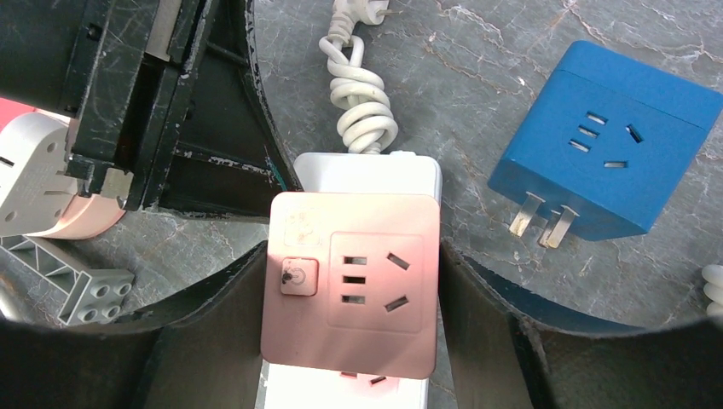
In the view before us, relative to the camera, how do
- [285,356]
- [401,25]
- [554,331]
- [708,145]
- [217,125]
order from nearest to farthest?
[554,331] → [285,356] → [217,125] → [708,145] → [401,25]

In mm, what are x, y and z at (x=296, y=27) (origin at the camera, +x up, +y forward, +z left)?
(119, 246, 42)

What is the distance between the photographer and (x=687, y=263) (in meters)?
0.178

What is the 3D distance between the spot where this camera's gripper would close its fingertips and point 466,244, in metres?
0.079

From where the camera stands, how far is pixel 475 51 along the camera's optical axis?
0.217m

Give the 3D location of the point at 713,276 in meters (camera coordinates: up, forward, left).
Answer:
(-0.030, 0.157, -0.152)

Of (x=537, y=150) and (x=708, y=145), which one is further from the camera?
(x=708, y=145)

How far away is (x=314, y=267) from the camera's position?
0.399ft

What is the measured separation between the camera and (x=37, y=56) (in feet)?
0.329

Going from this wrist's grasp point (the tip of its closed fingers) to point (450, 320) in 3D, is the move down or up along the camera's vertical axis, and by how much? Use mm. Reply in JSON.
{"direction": "down", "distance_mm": 22}

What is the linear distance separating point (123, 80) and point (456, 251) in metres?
0.115

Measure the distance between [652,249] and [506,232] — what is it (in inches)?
2.74

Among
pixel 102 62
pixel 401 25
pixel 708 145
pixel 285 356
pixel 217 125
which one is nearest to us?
pixel 102 62

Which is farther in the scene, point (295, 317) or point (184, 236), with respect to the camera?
point (184, 236)

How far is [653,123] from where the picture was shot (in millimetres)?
137

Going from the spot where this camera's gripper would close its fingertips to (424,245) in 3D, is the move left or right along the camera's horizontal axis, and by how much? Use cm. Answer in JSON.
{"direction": "right", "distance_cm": 2.2}

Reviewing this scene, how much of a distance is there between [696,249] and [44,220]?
346 millimetres

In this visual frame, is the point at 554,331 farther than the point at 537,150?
No

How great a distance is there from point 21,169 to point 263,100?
0.128m

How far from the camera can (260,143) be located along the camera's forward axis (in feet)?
0.514

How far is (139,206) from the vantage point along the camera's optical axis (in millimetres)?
123

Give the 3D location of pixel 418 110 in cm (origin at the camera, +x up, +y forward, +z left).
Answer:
(5.7, 21.9, -3.5)

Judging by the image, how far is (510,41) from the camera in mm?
213

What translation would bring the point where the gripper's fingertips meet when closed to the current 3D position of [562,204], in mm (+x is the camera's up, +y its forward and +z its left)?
(17, 7, -88)

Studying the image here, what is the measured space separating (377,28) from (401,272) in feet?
0.577

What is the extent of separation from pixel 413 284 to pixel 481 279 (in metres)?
0.024

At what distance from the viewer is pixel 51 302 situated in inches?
10.00
